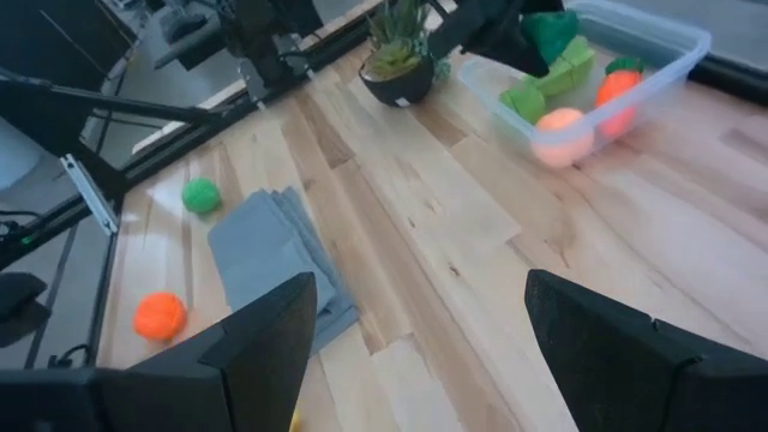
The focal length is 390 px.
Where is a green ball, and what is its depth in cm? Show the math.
Pixel: (201, 197)
Edge pixels: (183, 195), (220, 195)
Span in pixels = 220 - 183 = 37 px
True span ≈ 5.0 cm
Depth = focal length × true span / span in pixels = 390 × 5.0 / 37 = 52.7 cm
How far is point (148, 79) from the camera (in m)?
3.894
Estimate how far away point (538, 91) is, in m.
0.413
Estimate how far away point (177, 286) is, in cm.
49.8
